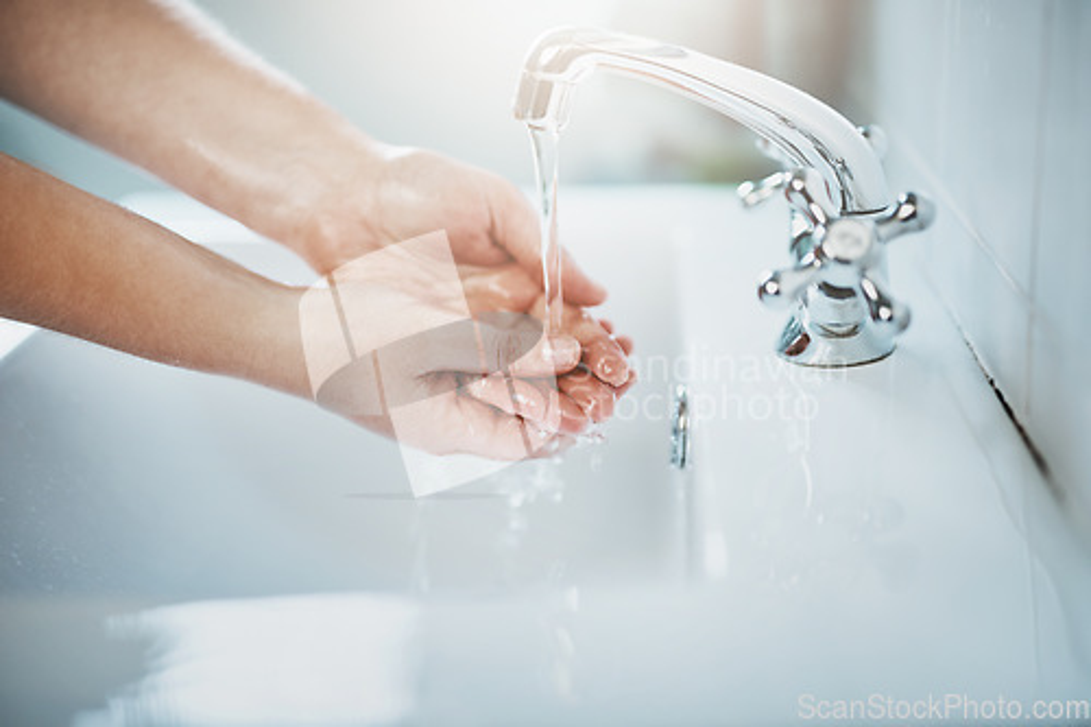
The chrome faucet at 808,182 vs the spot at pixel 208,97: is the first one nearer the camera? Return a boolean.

True

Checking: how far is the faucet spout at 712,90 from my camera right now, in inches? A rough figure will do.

31in.

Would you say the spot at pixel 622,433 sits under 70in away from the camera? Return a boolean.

True

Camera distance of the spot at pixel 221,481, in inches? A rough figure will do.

40in.

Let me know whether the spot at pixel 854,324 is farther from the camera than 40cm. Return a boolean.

True

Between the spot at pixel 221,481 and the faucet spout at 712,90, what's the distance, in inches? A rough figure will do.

15in.

